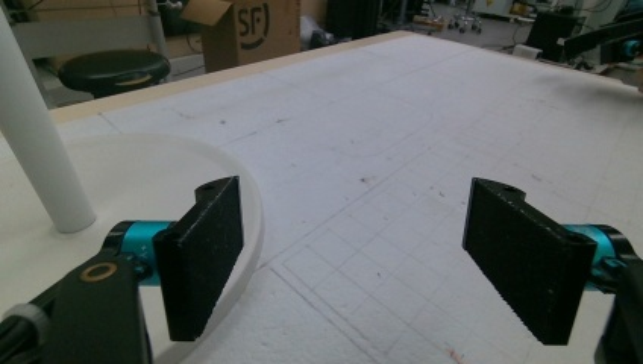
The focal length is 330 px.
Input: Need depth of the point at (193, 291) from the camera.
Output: The distance between the lens and the point at (193, 291) is 7.2 centimetres.
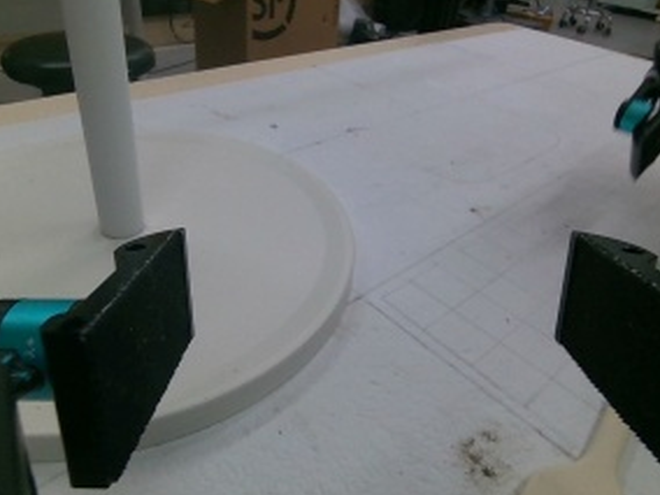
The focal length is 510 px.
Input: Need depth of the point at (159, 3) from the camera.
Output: The distance between the lens and the point at (159, 3) is 241.1 centimetres.
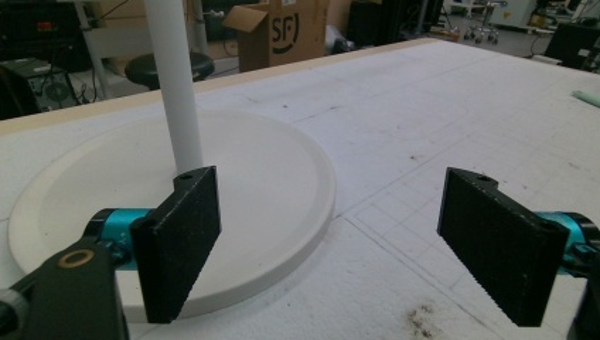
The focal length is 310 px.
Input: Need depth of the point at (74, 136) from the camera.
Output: The distance between the lens and the point at (74, 136) is 27.7 centimetres.
